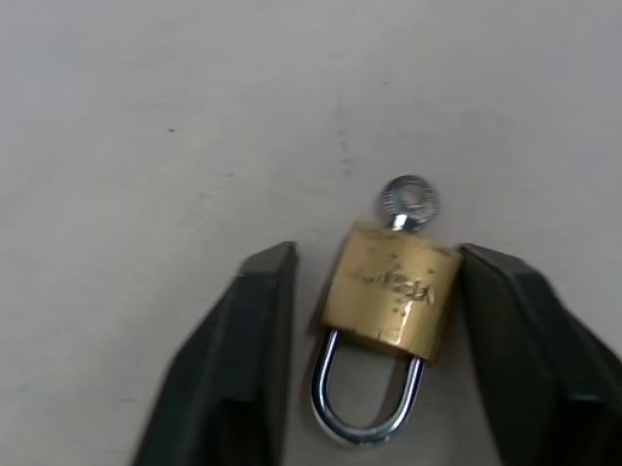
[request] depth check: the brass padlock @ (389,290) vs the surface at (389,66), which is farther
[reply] the surface at (389,66)
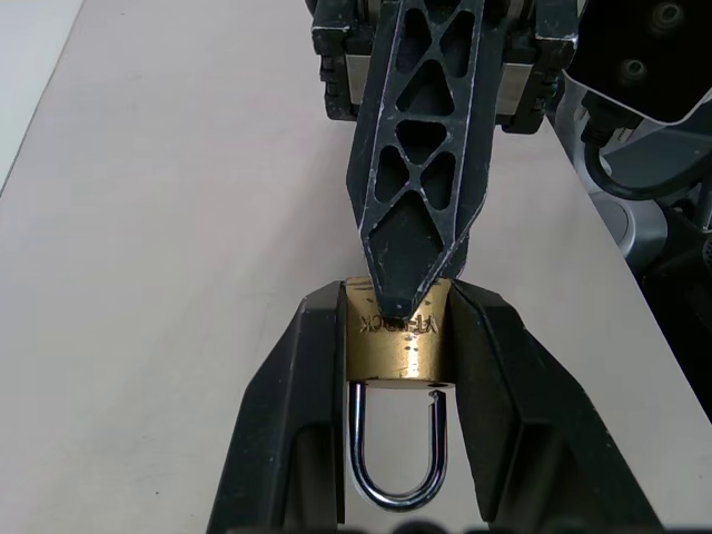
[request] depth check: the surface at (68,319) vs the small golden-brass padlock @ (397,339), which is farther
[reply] the surface at (68,319)
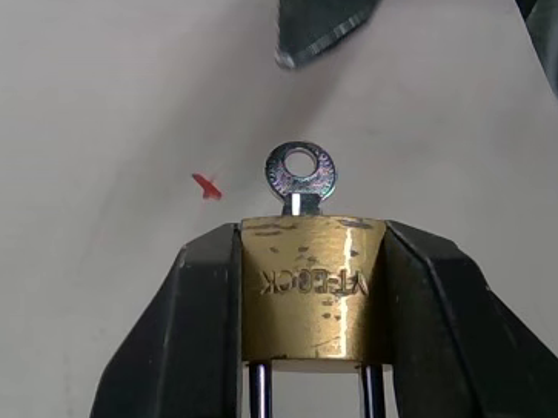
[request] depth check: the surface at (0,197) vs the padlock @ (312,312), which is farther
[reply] the surface at (0,197)
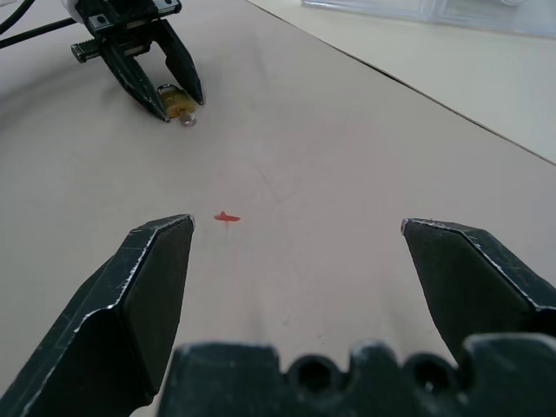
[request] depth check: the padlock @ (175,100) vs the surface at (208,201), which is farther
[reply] the padlock @ (175,100)
